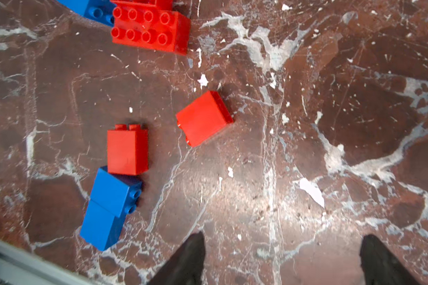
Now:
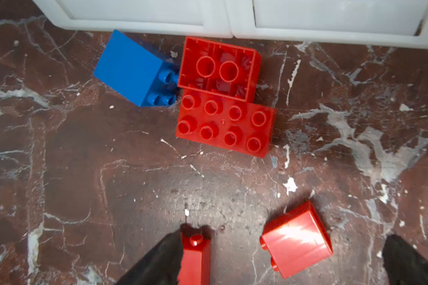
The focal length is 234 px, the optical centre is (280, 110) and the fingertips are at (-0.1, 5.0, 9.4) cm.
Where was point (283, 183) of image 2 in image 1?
[197, 80]
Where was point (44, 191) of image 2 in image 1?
[35, 103]
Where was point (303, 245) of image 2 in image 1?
[205, 120]
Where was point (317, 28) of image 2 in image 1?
out of view
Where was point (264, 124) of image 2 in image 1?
[170, 23]
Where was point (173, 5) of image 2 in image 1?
out of view
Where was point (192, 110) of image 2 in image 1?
[120, 18]
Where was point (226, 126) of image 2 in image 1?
[145, 29]
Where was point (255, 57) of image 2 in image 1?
out of view
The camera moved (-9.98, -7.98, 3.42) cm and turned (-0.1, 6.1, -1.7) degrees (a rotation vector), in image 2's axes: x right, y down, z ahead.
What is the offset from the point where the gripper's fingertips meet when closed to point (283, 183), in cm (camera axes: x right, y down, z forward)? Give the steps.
Same point in image 1: (197, 80)
Lens distortion: small
With the camera's turn undone = (197, 80) rotated by (0.1, -6.1, 1.7) degrees = (169, 75)
Disparity in x = 169 − 283 = -114 px
Pixels from centre = 169 − 280 = -111 px
Depth = (focal length × move right − pixels from centre × move ahead) ÷ disparity = (234 × (-9.98) − (-111) × 3.42) ÷ (-114) = (-2335.32 − (-379.62)) ÷ (-114) = -1955.7 ÷ (-114) = 17.2 cm
Right of the camera ≈ 0.3 cm
Down from the camera ≈ 5.0 cm
From the fingertips = (right, down, depth) − fingertips = (0.3, 5.0, 17.2) − (-0.1, 5.0, 9.4) = (0.4, 0.0, 7.8) cm
Would the fingertips close on that exact spot? no
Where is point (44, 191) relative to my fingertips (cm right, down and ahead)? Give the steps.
Same point in image 1: (35, 103)
Lens distortion: small
With the camera's turn undone = (35, 103) rotated by (0.1, -6.1, 1.7) degrees = (-24, 93)
Disparity in y = 93 − 191 = -98 px
Pixels from centre = 93 − 110 = -17 px
Depth = (focal length × move down − pixels from centre × move ahead) ÷ disparity = (234 × (-7.98) − (-17) × 3.42) ÷ (-98) = (-1867.32 − (-58.14)) ÷ (-98) = -1809.18 ÷ (-98) = 18.5 cm
Right of the camera ≈ -18.7 cm
Down from the camera ≈ 5.9 cm
From the fingertips = (right, down, depth) − fingertips = (-18.7, 5.9, 18.5) − (-0.1, 5.0, 9.4) = (-18.6, 0.9, 9.1) cm
Would the fingertips close on that exact spot? no
